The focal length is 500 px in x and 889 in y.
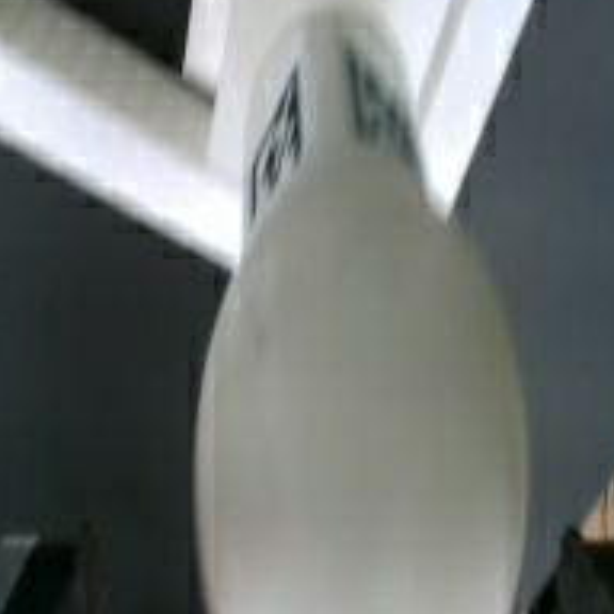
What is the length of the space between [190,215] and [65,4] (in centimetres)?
6.9

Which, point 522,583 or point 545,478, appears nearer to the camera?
point 545,478

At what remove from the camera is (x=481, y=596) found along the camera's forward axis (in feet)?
0.25

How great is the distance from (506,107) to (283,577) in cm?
18.4

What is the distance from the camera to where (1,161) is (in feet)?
0.76

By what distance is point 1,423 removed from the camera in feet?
0.98

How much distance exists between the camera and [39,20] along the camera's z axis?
0.20 meters

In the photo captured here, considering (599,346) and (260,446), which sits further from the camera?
(599,346)

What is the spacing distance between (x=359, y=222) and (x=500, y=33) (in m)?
0.12

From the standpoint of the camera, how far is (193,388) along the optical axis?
0.930ft

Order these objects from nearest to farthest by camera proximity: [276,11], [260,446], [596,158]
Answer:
[260,446] < [276,11] < [596,158]

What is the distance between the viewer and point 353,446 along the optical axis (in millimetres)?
75

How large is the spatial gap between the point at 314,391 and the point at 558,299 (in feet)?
0.72

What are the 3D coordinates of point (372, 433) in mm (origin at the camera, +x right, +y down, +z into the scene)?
(10, 11, 76)

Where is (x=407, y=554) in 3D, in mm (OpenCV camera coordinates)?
(15, 20, 74)

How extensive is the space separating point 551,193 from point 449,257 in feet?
0.57

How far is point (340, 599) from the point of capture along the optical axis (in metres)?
0.07

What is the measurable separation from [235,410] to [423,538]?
31 mm

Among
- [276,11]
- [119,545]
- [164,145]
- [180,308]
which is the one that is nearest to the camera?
[276,11]

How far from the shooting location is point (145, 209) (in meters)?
0.21

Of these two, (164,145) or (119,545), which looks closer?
(164,145)

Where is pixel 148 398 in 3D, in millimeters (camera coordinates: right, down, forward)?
(-91, 29, 288)

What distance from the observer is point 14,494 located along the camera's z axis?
0.32m
